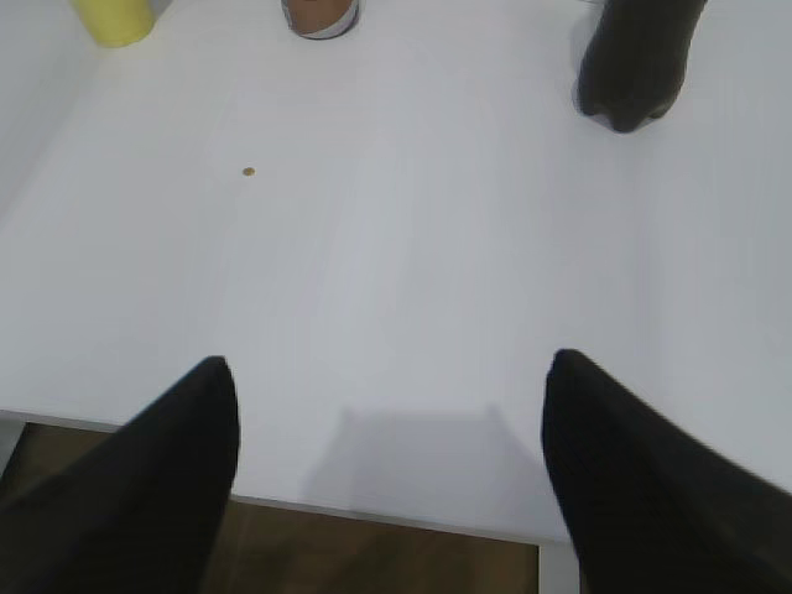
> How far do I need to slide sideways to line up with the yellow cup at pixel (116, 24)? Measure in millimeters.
186 millimeters left
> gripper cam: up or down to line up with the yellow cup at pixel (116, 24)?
up
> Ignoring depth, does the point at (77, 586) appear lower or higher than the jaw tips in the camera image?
lower
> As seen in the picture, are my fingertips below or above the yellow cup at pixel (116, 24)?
below
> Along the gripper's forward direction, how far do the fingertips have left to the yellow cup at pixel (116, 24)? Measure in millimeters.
369 millimeters
